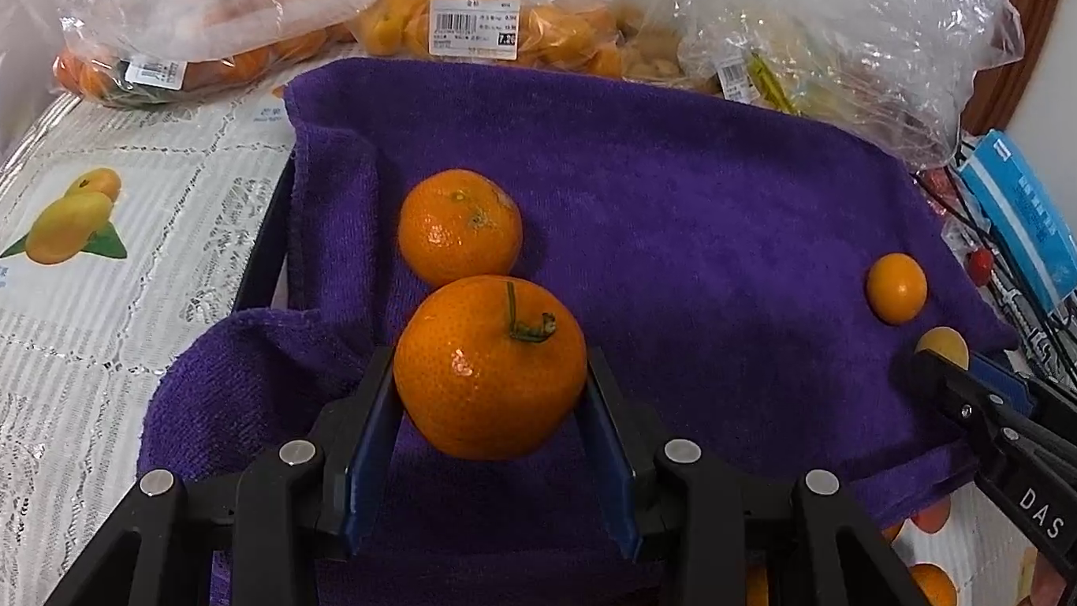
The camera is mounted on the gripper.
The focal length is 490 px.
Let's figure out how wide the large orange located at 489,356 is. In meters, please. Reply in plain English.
About 0.038 meters across.
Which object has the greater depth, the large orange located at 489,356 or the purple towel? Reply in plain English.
The purple towel is the farther one.
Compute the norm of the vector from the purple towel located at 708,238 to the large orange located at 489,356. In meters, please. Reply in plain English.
Around 0.152 meters, point to point.
